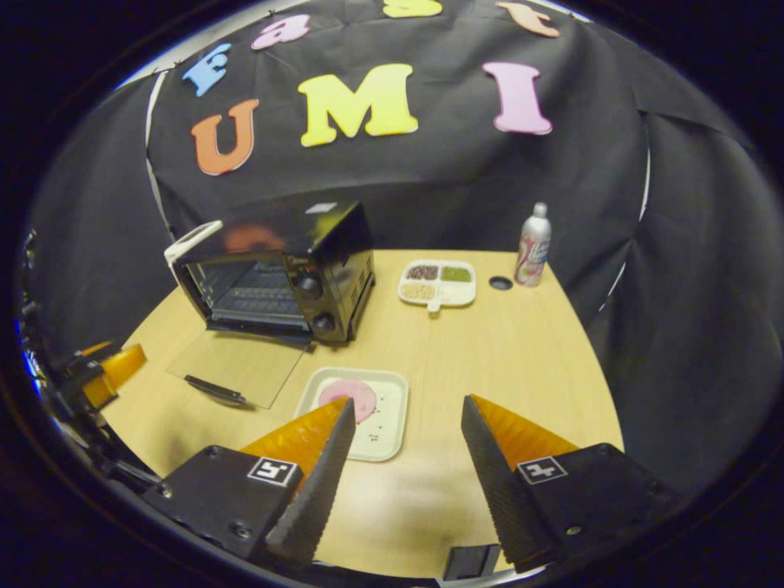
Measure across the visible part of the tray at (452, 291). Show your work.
Real size ≈ 15.8 cm
Opposite edges: (398, 286), (475, 286)
Size in pixels = 475 − 398 = 77 px
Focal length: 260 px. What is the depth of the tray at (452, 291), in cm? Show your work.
Depth = focal length × real size ÷ size in pixels = 260 × 15.8 ÷ 77 = 53.4 cm
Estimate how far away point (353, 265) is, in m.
0.438
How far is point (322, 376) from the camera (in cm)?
36.6
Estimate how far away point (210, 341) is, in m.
0.442
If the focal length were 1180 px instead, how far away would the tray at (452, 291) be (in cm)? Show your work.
Depth = focal length × real size ÷ size in pixels = 1180 × 15.8 ÷ 77 = 242.1 cm
